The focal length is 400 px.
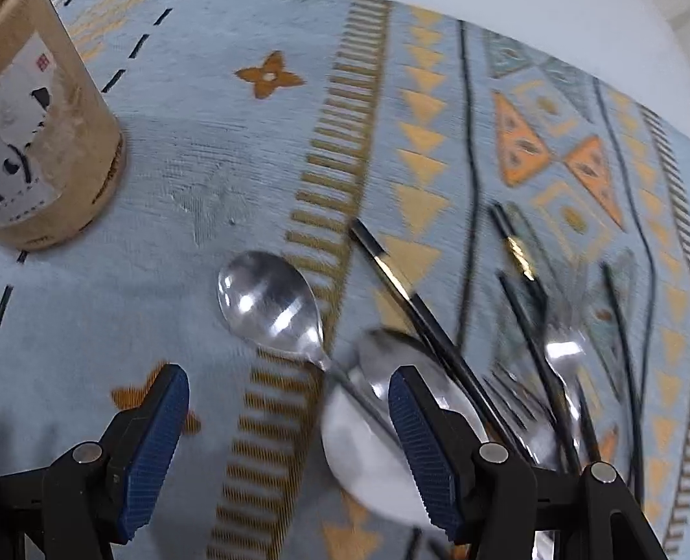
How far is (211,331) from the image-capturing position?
0.583 feet

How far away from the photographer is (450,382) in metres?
0.18

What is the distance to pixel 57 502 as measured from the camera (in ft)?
0.18

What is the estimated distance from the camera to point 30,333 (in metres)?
0.16

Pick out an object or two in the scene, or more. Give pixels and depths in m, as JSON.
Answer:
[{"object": "steel spoon", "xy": [269, 303], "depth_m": 0.184}]

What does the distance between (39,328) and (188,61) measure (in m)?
0.20

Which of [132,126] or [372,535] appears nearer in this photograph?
[372,535]

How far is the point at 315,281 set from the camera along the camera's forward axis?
0.625 feet

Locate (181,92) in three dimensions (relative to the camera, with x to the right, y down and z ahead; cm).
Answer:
(-10.0, -11.9, 21.6)

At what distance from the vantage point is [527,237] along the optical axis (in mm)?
210

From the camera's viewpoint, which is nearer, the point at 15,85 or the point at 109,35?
the point at 15,85

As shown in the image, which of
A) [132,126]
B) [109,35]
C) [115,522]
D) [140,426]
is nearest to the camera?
[115,522]

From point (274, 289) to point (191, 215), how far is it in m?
0.06

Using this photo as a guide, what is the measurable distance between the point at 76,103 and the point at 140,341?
11.8 centimetres

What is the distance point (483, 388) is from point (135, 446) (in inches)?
6.03

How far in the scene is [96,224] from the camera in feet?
0.60

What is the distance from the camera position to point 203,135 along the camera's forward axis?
0.676 ft

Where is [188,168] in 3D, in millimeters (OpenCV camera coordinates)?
(-84, -61, 199)
